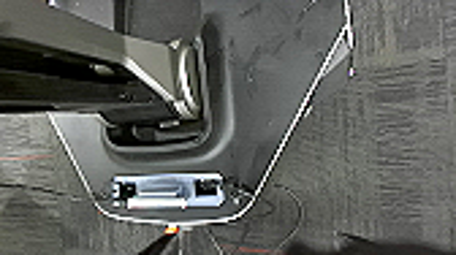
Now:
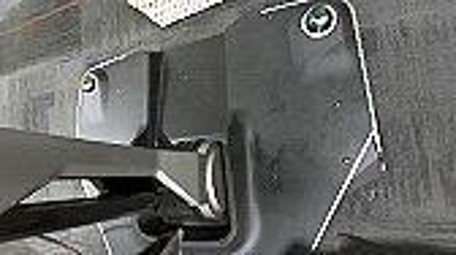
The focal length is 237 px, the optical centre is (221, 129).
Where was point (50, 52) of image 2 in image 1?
out of view
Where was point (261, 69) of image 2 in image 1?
out of view
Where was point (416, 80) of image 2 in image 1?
out of view
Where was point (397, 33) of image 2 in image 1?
out of view
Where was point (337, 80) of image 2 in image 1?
out of view
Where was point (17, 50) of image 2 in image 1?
out of view
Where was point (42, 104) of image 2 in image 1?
out of view
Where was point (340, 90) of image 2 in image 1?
out of view
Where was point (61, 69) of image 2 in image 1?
out of view
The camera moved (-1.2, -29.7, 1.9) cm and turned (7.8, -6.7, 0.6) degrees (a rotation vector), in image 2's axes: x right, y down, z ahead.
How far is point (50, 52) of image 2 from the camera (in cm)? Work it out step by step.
Same point in image 1: out of view, so can't triangulate
Depth ≈ 108.7 cm
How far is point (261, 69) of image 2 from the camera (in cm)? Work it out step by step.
Same point in image 1: out of view, so can't triangulate
Depth ≈ 42.9 cm
